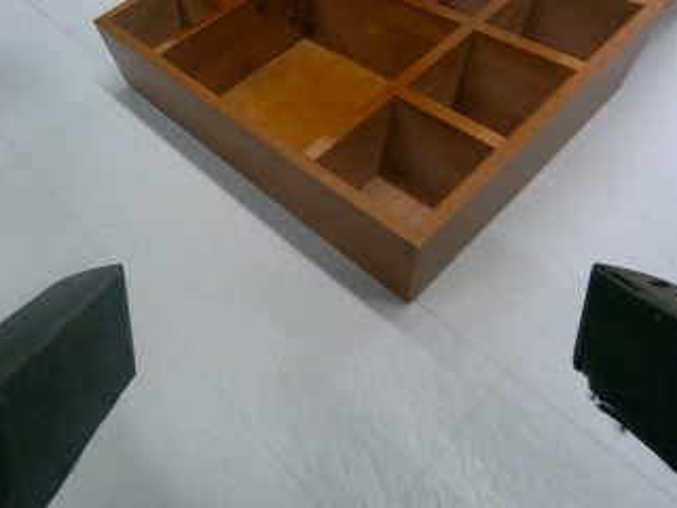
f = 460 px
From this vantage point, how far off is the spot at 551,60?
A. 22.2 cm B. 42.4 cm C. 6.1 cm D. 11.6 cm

A. 22.2 cm

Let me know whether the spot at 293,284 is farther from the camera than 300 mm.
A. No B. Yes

A. No

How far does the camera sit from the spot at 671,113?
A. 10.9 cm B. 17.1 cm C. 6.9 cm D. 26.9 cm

D. 26.9 cm

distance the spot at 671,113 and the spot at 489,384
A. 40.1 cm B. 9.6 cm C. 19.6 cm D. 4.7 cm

C. 19.6 cm

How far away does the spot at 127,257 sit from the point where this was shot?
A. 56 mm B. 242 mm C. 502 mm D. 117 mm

B. 242 mm

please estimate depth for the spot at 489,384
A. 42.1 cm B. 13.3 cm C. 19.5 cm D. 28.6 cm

C. 19.5 cm

